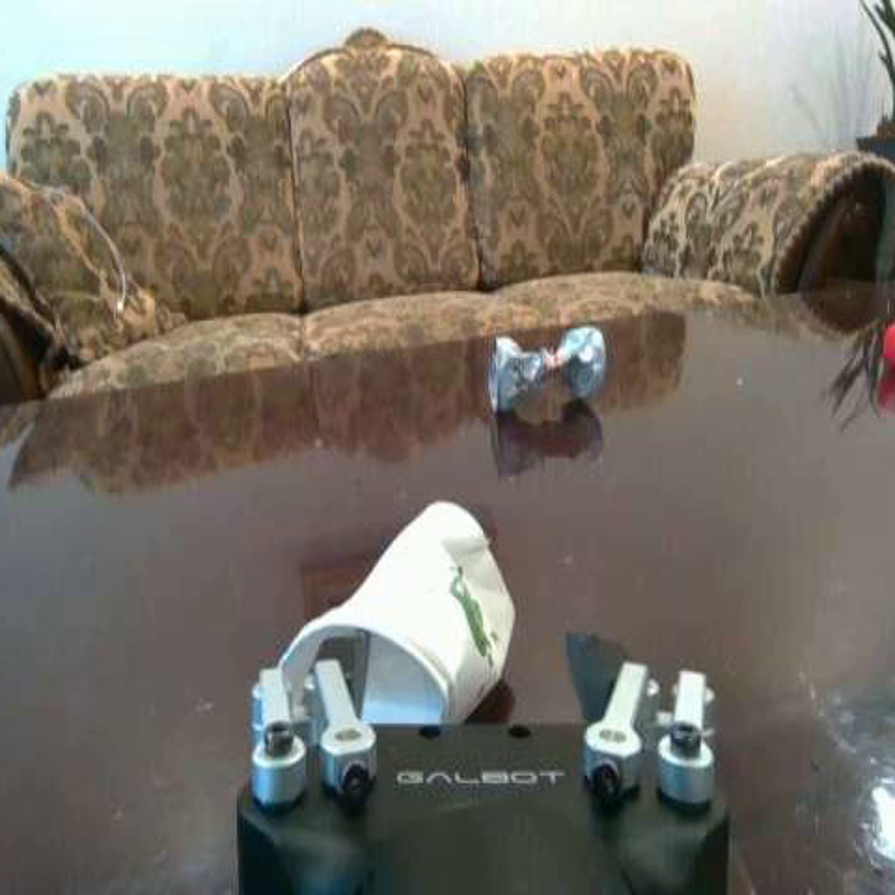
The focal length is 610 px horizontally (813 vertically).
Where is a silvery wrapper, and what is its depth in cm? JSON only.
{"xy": [521, 371], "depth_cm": 56.3}
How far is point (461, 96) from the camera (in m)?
1.802
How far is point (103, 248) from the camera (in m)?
1.409
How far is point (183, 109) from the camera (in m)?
1.643
